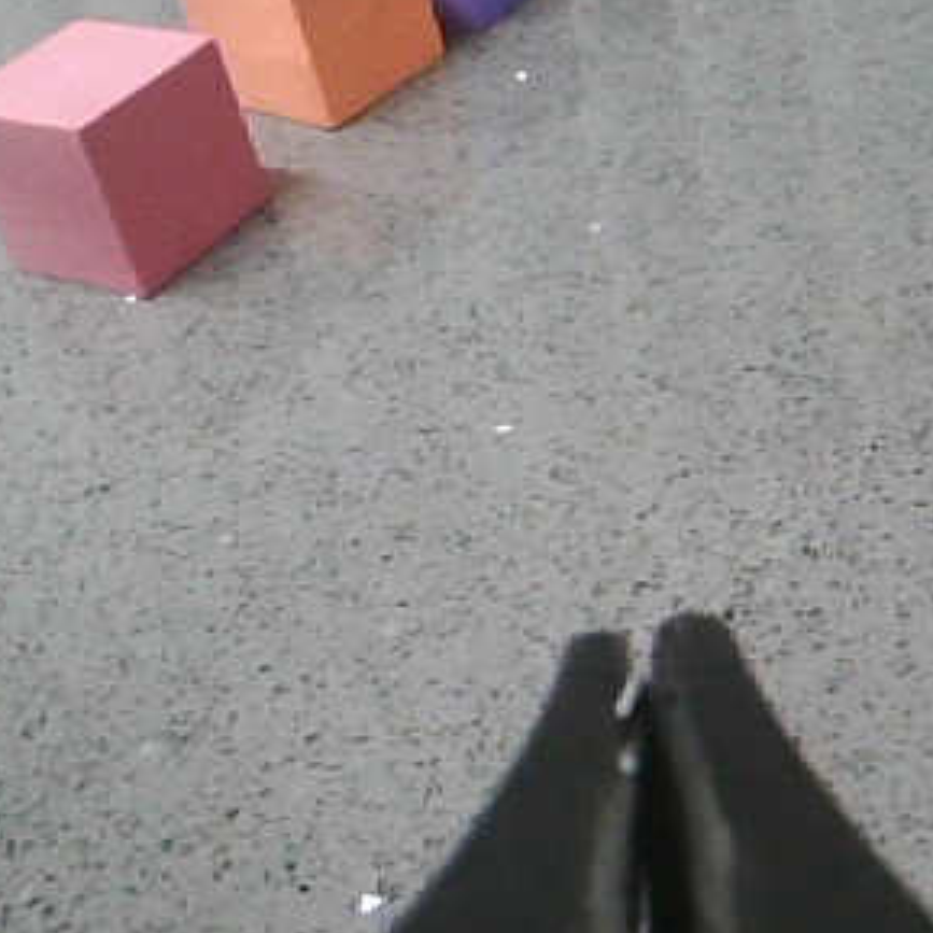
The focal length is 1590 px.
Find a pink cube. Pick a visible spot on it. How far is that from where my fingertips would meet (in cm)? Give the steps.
Where the fingertips would meet: at (682, 747), depth ≈ 11.7 cm
Pink cube: at (104, 140), depth ≈ 45.7 cm
Forward = object depth − fingertip depth = 45.7 − 11.7 = 34.0 cm
Right of the fingertips ≈ -15.7 cm
Down from the fingertips ≈ -8.1 cm
Total distance = √(forward² + right² + down²) = √(34.0² + (-15.7)² + (-8.1)²) = 38.3 cm
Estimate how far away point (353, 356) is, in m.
0.44
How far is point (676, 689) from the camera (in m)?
0.10
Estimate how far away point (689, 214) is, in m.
0.47
